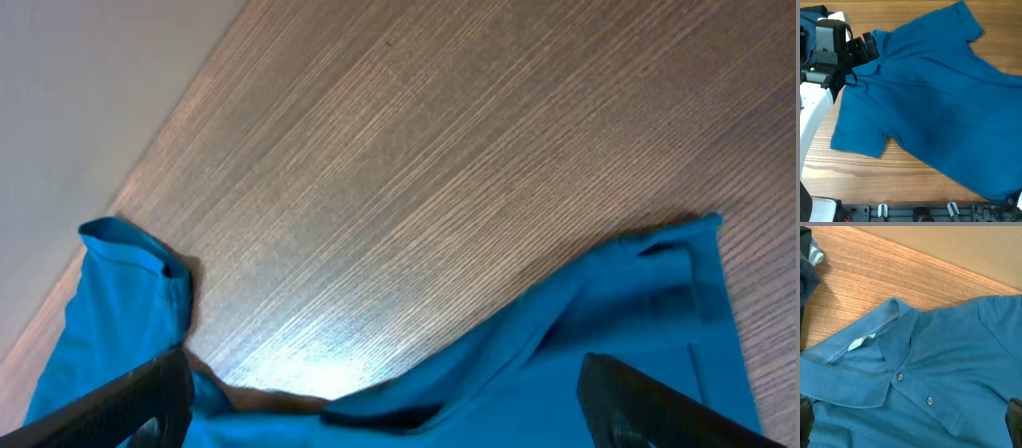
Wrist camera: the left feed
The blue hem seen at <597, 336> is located 16.8 centimeters from the end effector's fingertips.
